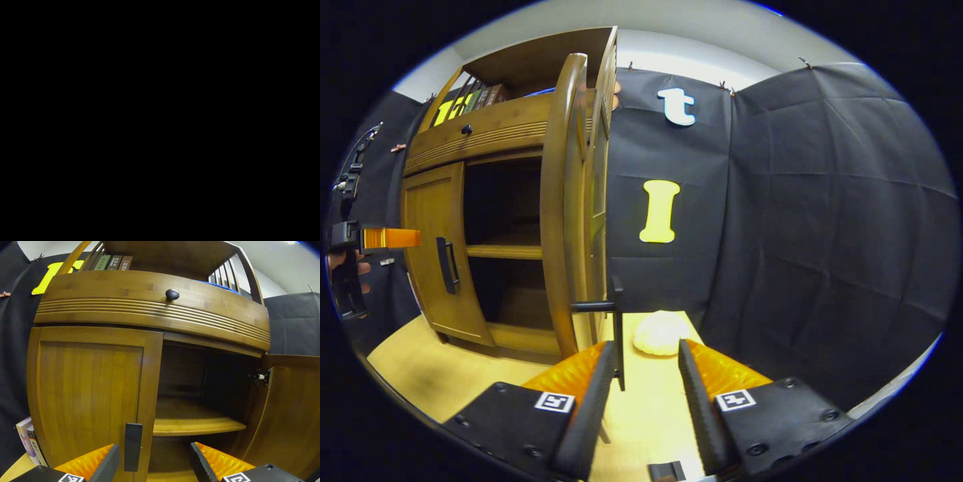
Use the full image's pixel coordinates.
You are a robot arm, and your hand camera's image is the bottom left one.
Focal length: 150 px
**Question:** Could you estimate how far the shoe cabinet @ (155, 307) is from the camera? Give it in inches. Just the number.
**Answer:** 10.6

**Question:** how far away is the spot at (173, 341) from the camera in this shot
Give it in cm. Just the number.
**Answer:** 29.9

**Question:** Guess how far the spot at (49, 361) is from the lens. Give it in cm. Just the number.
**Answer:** 23.1

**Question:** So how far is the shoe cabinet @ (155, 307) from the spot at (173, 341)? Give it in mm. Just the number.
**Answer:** 88

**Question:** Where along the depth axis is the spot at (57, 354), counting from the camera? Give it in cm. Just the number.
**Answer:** 23.5

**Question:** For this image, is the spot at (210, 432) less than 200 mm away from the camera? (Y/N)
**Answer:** N

